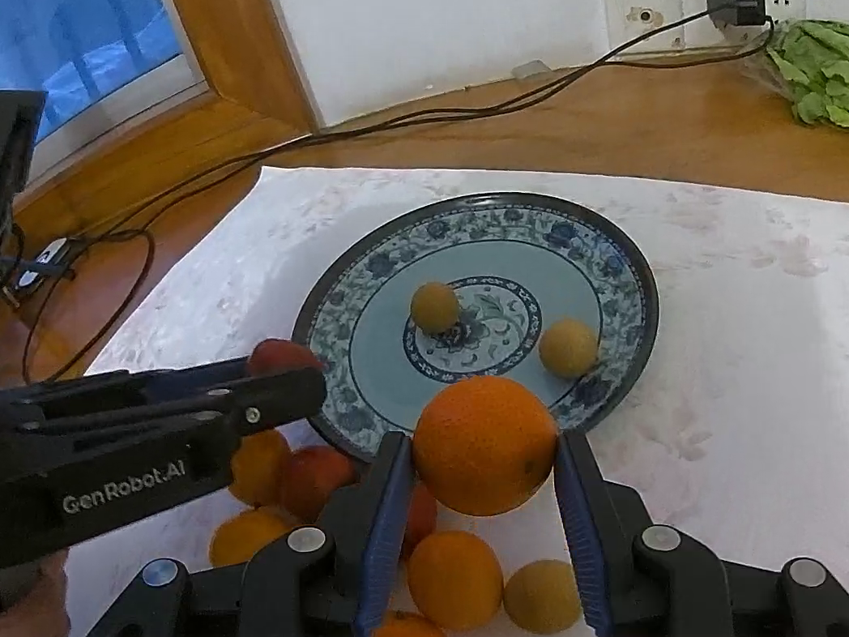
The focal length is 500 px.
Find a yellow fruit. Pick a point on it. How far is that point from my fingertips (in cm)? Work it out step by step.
Where the fingertips would meet: pixel (489, 455), depth ≈ 12.9 cm
Yellow fruit: pixel (569, 344), depth ≈ 19.9 cm
Forward = object depth − fingertip depth = 19.9 − 12.9 = 7.0 cm
Right of the fingertips ≈ 3.2 cm
Down from the fingertips ≈ -2.6 cm
Distance = √(forward² + right² + down²) = √(7.0² + 3.2² + (-2.6)²) = 8.1 cm
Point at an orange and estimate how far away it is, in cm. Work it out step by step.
Position in the image: (484, 439)
Opposite edges: (434, 495), (534, 395)
Apparent span = √((534 − 434)² + (495 − 395)²) = 141 px
Real span ≈ 3.4 cm
Distance from the camera = focal length × real span ÷ apparent span = 500 × 3.4 ÷ 141 = 12.1 cm
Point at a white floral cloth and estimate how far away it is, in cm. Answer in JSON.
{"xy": [839, 395], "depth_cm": 17.4}
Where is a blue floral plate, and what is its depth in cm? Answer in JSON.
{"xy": [524, 260], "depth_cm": 26.4}
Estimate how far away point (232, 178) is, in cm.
46.8
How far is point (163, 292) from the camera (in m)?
0.330
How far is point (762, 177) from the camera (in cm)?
30.0
